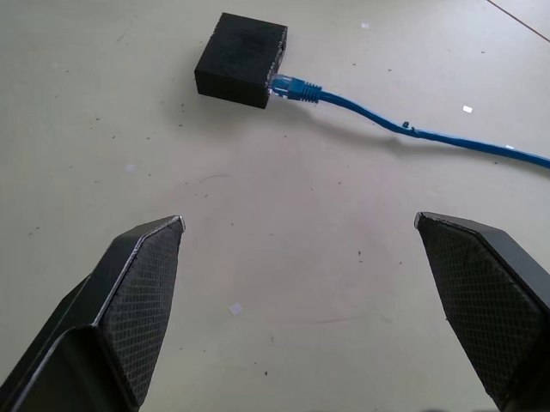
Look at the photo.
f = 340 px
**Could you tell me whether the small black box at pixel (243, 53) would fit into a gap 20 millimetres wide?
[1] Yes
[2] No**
2

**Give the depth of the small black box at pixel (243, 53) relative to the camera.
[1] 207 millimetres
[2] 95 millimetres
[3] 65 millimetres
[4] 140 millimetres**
1

